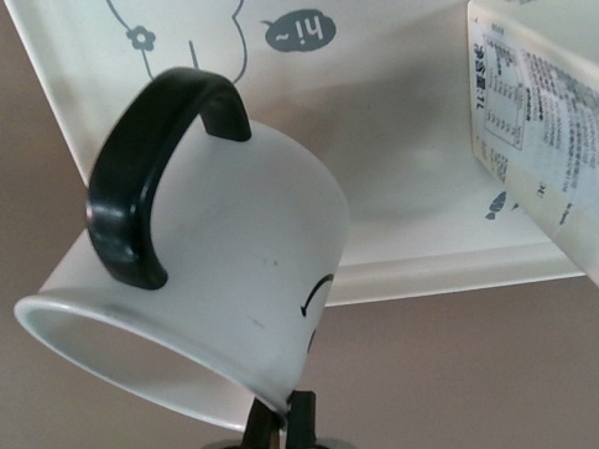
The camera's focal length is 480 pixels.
Query: Who's farther from the camera here, the spot at column 238, row 332 or the spot at column 402, row 163?
Result: The spot at column 402, row 163.
Query: Need depth of the spot at column 118, row 438 from the camera.
Result: 34.3 centimeters.
Query: please estimate depth for the spot at column 446, row 171
Result: 23.0 centimeters.
Query: How far do you reckon the spot at column 402, row 163 is from the spot at column 238, row 332?
Result: 13.1 centimeters.
Query: Compute the depth of the spot at column 1, row 177 in camera coordinates.
Result: 22.5 centimeters.
Query: How long would a straight line from the spot at column 86, row 320 to the spot at column 1, row 177 be?
Result: 10.3 centimeters.
